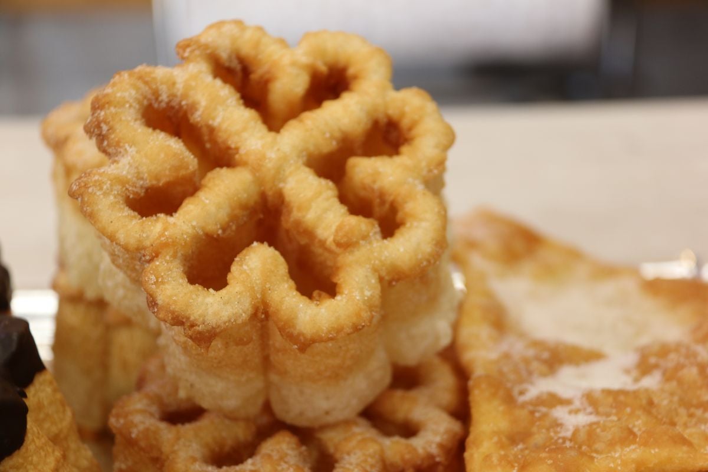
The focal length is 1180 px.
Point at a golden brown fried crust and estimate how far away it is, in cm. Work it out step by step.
Position in the image: (277, 216)
Edge pixels: (183, 41), (373, 395)
Apparent span = sqrt((373 - 183)^2 + (395 - 41)^2) = 402 px
True span ≈ 7.8 cm
Distance from the camera = focal length * true span / apparent span = 1180 * 7.8 / 402 = 22.9 cm
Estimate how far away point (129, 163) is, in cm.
21.9
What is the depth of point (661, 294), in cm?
29.0
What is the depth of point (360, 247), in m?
0.219
